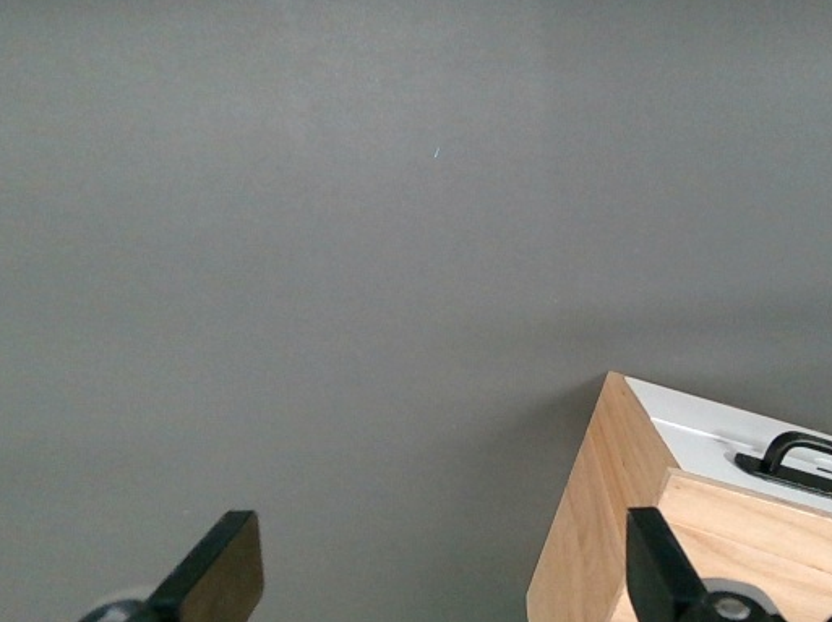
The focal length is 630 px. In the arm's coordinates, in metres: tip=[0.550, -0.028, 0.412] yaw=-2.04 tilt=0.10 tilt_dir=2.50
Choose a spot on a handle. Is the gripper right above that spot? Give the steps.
Handle: pixel (766, 467)
Going straight down, the gripper lands at: (481, 294)
Error right in the picture ≈ 0.202 m
Error up in the picture ≈ -0.102 m
Picture right, in the arm's axes = (cos(yaw), sin(yaw)) = (cos(-2.04), sin(-2.04)) = (-0.452, -0.892)
Picture up, in the arm's axes = (-sin(yaw), cos(yaw)) = (0.892, -0.452)
Move = error right × picture right + error up × picture up = 0.202 × (-0.452, -0.892) + (-0.102) × (0.892, -0.452) = (-0.182, -0.134) m
Goal = tip + move = (0.550, -0.028) + (-0.182, -0.134) = (0.368, -0.162) m
Length of the move = √((-0.182)² + (-0.134)²) = 0.226 m
Lined up (within 0.02 m)? 0.226 ≥ 0.02, so no
